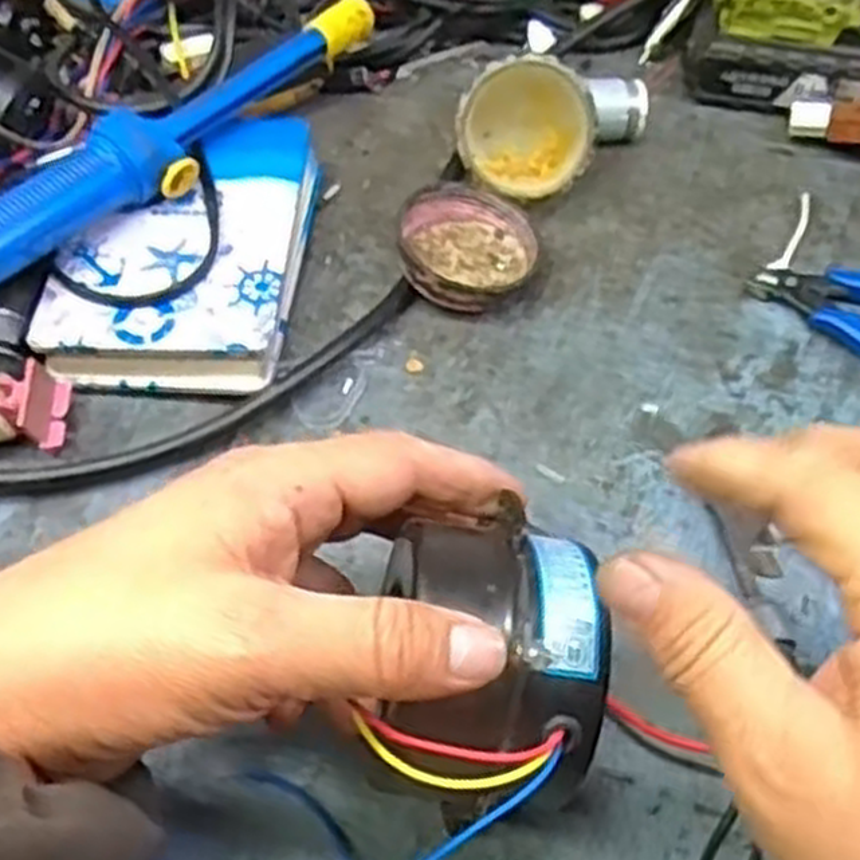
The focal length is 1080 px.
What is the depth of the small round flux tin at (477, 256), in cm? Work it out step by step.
Edge pixels: (397, 245), (539, 245)
Physical size ≈ 6.3 cm
Size in the image = 539 − 397 = 142 px
Distance from the camera = focal length × physical size / size in the image = 1080 × 6.3 / 142 = 47.9 cm
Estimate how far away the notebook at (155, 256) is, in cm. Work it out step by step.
Edge pixels: (31, 350), (308, 126)
Physical size ≈ 15.5 cm
Size in the image = √((308 − 31)² + (350 − 126)²) = 356 px
Distance from the camera = focal length × physical size / size in the image = 1080 × 15.5 / 356 = 47.0 cm
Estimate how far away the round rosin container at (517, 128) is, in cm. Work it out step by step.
Edge pixels: (524, 55), (524, 202)
Physical size ≈ 6.7 cm
Size in the image = 202 − 55 = 147 px
Distance from the camera = focal length × physical size / size in the image = 1080 × 6.7 / 147 = 49.2 cm
